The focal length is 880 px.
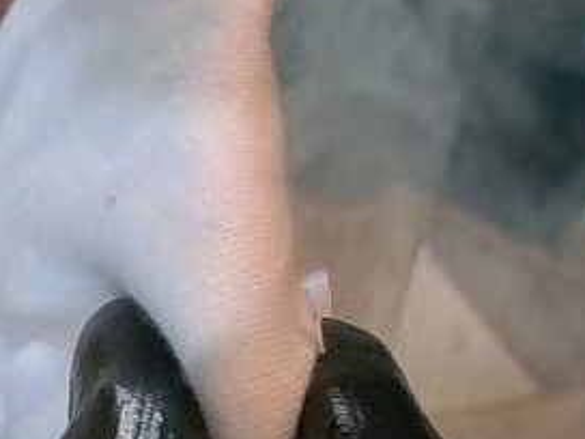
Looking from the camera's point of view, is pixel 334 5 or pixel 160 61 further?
pixel 334 5

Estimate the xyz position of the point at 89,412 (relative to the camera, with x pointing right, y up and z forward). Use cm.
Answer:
(-1.6, -1.5, 6.6)

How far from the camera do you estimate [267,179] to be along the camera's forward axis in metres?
0.076

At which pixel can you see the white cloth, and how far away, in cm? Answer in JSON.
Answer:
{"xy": [170, 143], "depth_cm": 7.7}

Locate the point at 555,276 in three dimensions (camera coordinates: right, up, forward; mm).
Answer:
(255, -58, 894)

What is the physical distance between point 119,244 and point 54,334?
1.22 inches

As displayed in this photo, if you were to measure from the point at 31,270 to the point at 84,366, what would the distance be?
0.121 ft

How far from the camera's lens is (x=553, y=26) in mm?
1033

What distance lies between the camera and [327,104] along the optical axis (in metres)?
0.897

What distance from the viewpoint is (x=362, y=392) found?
70mm

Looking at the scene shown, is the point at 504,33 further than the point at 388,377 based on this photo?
Yes

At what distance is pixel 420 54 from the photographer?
95.9 cm

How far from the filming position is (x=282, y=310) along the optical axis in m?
0.073

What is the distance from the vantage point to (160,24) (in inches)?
3.29

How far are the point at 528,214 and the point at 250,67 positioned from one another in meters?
0.867

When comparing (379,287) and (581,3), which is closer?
(379,287)

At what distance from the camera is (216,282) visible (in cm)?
7.1
